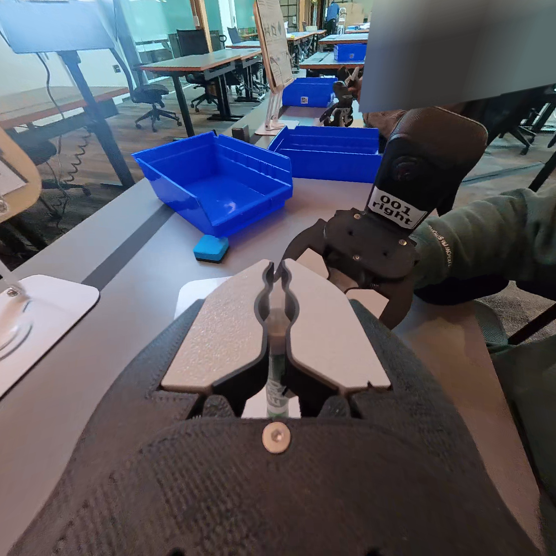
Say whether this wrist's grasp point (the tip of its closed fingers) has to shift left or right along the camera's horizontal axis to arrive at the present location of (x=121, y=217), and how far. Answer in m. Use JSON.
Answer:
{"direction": "left", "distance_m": 0.355}

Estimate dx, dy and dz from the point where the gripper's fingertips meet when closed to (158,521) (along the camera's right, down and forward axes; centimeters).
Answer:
(-2.0, 5.0, -10.5)

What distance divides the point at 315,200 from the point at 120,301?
0.44 meters

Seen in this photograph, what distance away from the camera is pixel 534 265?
0.957 feet

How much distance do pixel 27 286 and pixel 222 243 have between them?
0.33 meters

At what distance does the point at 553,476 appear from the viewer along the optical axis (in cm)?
19.5

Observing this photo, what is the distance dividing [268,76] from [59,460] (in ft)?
3.51

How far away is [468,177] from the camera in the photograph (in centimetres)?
218.3

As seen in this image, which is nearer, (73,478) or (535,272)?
(73,478)

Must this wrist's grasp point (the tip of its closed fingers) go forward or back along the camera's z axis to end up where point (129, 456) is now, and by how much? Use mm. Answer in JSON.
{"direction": "back", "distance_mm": 98}

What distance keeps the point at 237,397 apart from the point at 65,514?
0.129 feet

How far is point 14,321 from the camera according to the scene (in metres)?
0.33

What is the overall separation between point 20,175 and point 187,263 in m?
0.23

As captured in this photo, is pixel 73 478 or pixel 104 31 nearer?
pixel 73 478

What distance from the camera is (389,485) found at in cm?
4.3

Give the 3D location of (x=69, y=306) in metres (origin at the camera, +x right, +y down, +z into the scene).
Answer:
(-0.319, 0.044, 0.357)

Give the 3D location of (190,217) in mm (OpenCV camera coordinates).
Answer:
(-178, -124, 473)

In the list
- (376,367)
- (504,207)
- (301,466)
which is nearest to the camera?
(301,466)

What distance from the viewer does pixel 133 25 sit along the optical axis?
4354mm

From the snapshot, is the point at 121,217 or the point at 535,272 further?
the point at 121,217

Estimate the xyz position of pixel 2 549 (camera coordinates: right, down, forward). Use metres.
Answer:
(-0.226, 0.223, 0.191)

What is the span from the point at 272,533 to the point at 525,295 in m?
1.81

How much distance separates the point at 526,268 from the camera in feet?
0.98

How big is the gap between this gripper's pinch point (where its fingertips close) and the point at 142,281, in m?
0.34

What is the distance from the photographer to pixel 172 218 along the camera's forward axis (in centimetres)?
52.0

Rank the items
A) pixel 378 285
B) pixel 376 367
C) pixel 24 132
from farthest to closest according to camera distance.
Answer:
pixel 24 132 > pixel 378 285 > pixel 376 367

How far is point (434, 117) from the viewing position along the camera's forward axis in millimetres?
115
